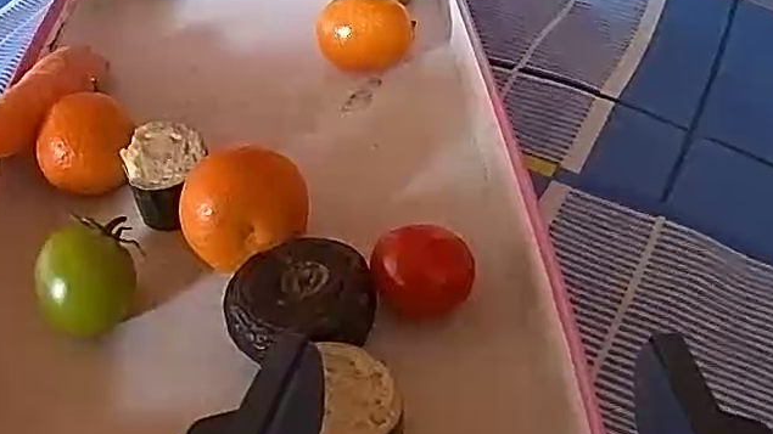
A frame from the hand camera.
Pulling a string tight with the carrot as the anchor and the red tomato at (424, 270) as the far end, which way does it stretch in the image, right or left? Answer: right
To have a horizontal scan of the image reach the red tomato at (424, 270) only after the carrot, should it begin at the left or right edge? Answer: left
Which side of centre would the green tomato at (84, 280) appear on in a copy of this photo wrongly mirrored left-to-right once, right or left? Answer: right
